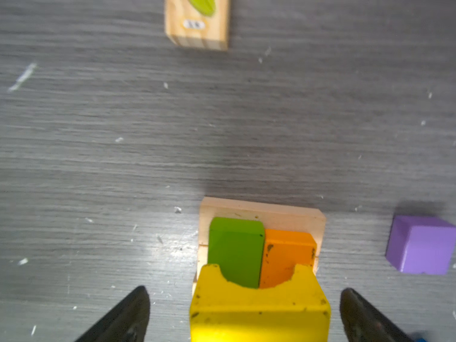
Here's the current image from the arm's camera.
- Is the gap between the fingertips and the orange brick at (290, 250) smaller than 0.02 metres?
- No
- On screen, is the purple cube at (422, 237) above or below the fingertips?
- In the picture, the purple cube at (422, 237) is above the fingertips.
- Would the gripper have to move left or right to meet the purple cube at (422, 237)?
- Should be right.
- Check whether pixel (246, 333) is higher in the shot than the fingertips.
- No.
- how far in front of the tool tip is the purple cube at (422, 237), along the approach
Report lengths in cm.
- About 3.1 centimetres.
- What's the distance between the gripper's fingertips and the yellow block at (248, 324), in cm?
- That's about 1.3 centimetres.
